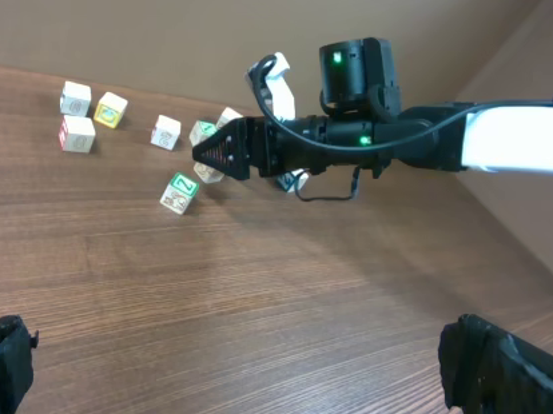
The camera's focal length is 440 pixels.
Prompt: Which direction, right or left, do you sweep the pale soccer-ball cube near column 76, row 132 to get it farther from the gripper, as the camera sees it? Answer in JSON.
Response: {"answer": "left"}

Prompt: Is the pale soccer-ball cube near column 76, row 132 closest to the left or right edge of the photo? Answer in JSON.
Response: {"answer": "left"}

Prompt: Would you disagree or agree with calling it a mistake to say the green-faced cube near column 180, row 191 is right of the gripper from the camera's view? Answer in JSON.
Response: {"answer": "agree"}

